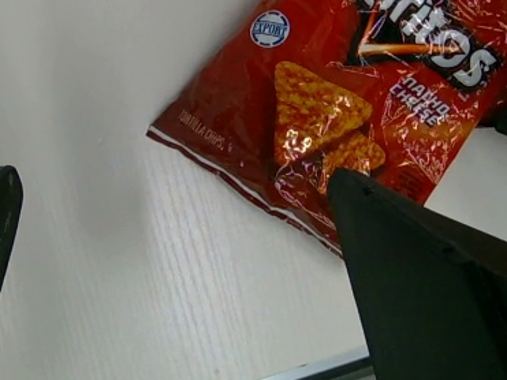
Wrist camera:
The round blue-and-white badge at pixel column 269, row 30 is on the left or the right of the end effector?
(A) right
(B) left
A
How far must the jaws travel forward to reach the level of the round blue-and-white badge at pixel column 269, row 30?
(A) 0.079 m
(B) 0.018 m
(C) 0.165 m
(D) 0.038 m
C
